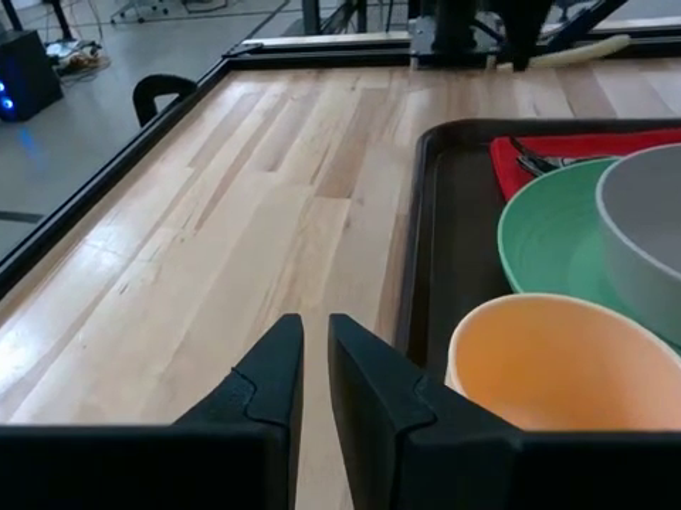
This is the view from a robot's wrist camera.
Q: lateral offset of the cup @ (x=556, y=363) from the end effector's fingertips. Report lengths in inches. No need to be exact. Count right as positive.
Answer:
+5
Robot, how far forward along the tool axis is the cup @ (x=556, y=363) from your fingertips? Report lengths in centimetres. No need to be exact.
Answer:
9
